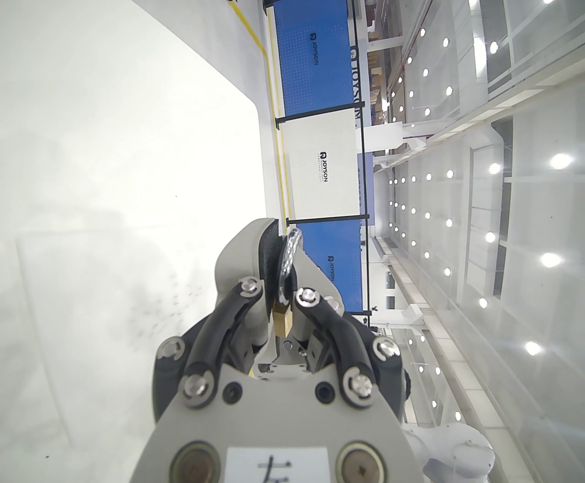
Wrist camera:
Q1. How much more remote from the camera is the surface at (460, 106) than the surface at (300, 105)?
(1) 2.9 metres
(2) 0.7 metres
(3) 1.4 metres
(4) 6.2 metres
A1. (3) 1.4 metres

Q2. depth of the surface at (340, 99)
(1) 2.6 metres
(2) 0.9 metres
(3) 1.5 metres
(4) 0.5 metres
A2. (1) 2.6 metres

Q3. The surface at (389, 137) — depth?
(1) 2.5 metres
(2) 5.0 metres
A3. (2) 5.0 metres

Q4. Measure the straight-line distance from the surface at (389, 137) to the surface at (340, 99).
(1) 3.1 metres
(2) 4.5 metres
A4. (1) 3.1 metres

